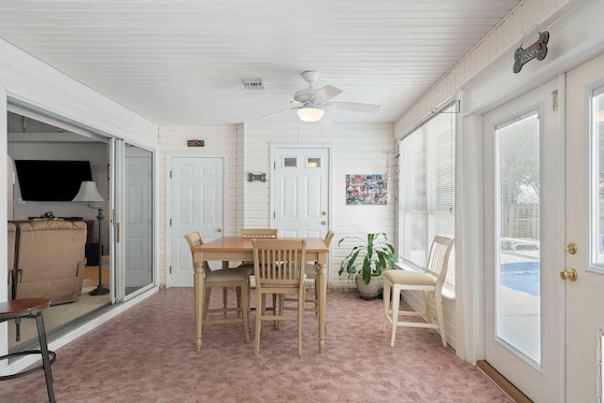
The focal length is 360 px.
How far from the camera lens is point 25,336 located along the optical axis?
136 inches

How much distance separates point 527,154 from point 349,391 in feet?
6.33

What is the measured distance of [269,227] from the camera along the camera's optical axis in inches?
212

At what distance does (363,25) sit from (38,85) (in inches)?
108

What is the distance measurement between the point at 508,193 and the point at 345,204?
305 cm

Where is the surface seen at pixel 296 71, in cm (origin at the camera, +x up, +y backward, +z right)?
(119, -337, -5)

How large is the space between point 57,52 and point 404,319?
4.15 metres

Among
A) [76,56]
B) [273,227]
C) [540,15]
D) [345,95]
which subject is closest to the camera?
[540,15]

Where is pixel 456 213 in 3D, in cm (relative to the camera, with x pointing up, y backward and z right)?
(-10, -299, 128)

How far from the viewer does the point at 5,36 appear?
2.73 m

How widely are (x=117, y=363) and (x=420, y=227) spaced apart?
3412mm

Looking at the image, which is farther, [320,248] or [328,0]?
[320,248]

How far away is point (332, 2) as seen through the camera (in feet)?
7.43

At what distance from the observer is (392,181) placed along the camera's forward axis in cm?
538

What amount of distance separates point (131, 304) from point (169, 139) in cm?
245

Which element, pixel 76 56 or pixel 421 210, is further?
pixel 421 210

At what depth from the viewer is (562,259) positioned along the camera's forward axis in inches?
75.1

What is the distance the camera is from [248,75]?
3488mm

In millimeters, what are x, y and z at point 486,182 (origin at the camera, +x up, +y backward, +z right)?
(146, -2750, 1406)

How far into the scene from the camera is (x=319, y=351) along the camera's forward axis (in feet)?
10.2

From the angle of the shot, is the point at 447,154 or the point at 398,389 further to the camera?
the point at 447,154

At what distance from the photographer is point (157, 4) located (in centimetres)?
231

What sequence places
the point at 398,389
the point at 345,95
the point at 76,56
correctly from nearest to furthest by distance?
the point at 398,389 < the point at 76,56 < the point at 345,95
